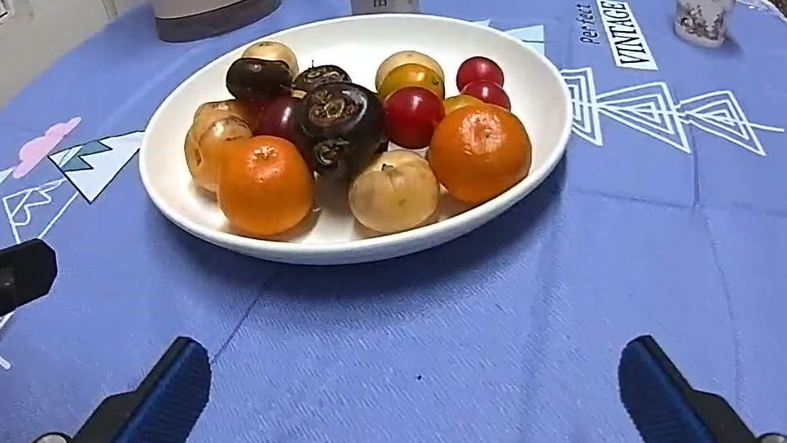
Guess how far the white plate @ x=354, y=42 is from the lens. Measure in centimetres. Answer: roughly 38.3 centimetres
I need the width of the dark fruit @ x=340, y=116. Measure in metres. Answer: roughly 0.041 metres
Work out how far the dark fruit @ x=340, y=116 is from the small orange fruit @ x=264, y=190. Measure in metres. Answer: roughly 0.048 metres
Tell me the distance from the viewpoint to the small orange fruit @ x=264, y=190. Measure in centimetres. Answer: roughly 21.8 centimetres
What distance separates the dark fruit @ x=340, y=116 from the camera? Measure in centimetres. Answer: roughly 22.3 centimetres
